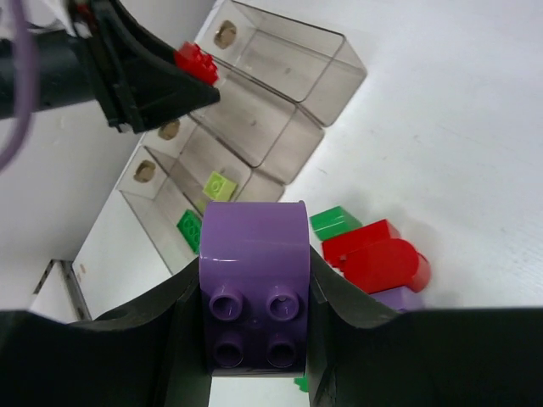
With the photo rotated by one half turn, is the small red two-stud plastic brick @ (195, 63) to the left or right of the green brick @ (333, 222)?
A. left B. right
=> B.
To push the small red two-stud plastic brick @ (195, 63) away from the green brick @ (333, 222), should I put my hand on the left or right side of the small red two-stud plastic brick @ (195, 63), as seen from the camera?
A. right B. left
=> A.
